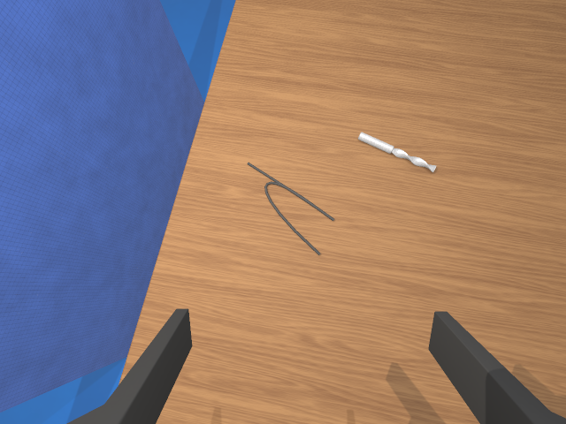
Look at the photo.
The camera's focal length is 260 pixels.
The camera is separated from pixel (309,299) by 34.4 centimeters.
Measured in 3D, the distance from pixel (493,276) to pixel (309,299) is 24.9 centimeters.
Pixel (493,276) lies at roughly 35.0 centimeters from the camera.
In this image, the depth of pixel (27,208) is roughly 50.9 centimeters.
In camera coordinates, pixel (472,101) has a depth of 42.8 centimeters.
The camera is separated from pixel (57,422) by 88.8 centimeters.
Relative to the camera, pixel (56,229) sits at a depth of 57.7 centimeters.
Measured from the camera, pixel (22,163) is 48.6 centimeters away.
